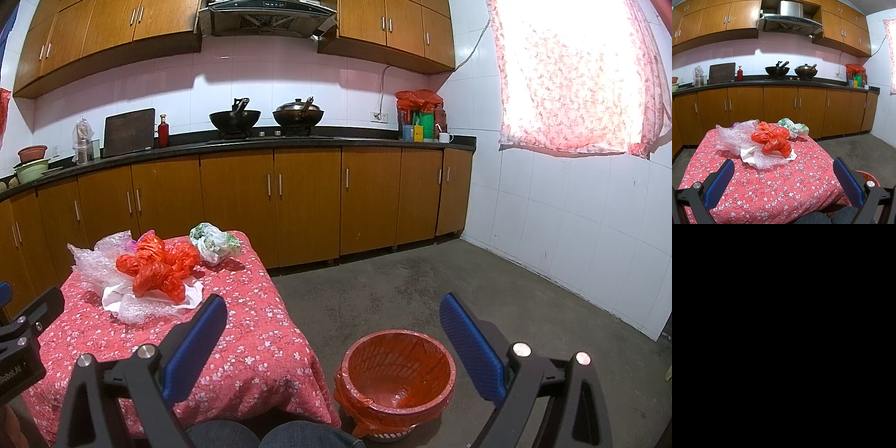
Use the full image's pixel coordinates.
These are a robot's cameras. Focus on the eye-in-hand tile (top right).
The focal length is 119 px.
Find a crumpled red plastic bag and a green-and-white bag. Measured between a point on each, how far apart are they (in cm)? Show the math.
Crumpled red plastic bag: pixel (772, 139), depth ~ 37.6 cm
Green-and-white bag: pixel (793, 127), depth ~ 54.7 cm
Difference across the image ~ 8.9 cm
Depth difference = 54.7 - 37.6 = 17.1 cm
Straight-line distance = sqrt(difference across the image**2 + depth difference**2) = sqrt(8.9**2 + 17.1**2) = 19.3 cm
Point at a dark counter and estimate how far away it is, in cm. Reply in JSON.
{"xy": [784, 83], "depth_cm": 121.9}
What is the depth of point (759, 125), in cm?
47.2
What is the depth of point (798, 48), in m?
1.630
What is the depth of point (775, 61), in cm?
163.7
